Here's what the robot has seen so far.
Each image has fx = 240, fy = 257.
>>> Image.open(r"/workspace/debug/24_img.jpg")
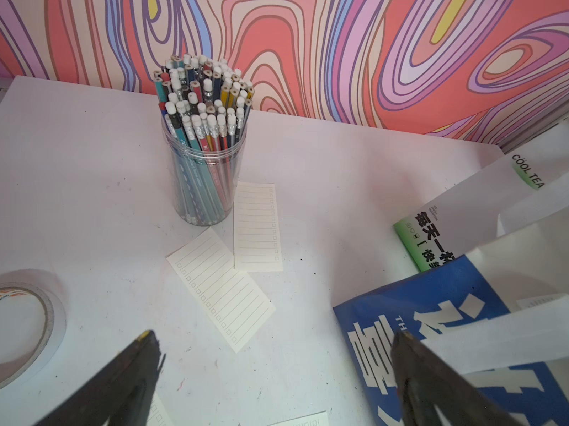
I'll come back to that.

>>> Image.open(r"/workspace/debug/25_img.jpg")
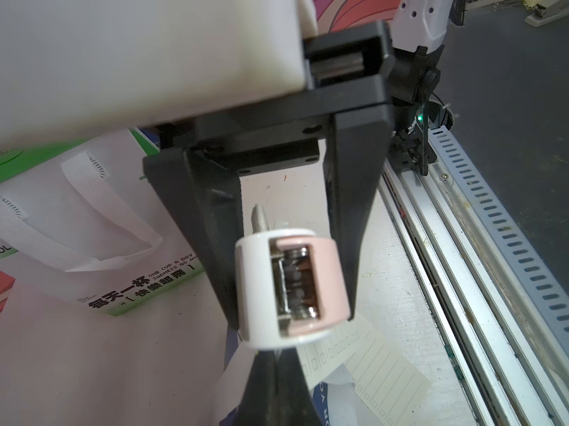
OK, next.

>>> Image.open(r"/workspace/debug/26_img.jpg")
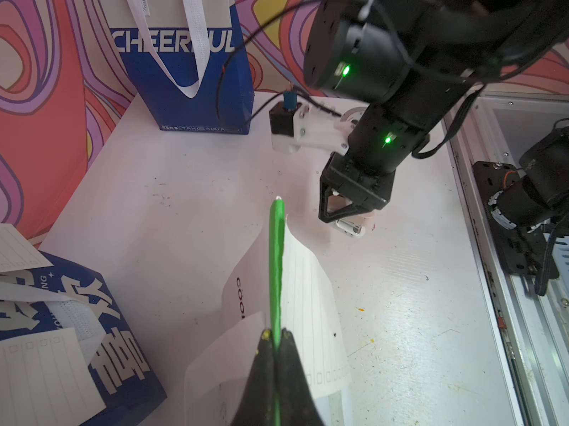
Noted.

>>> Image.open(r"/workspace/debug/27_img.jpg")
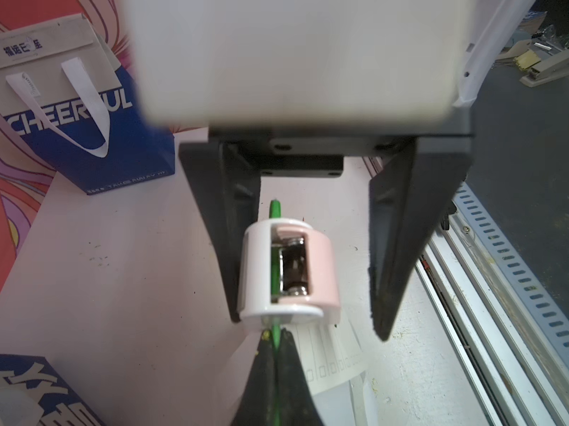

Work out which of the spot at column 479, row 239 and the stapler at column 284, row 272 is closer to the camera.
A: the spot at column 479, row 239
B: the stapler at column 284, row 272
B
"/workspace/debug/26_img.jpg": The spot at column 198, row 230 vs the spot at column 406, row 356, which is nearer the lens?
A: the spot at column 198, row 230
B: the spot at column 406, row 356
B
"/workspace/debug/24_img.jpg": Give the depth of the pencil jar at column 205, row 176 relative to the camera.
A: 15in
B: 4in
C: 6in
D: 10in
D
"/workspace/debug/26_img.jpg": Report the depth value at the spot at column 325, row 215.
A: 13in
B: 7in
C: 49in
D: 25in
A
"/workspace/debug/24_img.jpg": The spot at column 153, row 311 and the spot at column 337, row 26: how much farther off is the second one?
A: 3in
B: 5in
B
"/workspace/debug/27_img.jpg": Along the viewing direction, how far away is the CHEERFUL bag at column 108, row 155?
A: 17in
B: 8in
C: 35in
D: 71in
A
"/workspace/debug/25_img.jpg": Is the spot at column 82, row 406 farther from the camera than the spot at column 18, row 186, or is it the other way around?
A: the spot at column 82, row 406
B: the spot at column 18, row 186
A
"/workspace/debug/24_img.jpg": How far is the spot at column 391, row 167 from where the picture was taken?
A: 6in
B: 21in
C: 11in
B
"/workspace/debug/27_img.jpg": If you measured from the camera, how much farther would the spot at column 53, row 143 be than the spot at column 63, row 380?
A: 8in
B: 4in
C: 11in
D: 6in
B
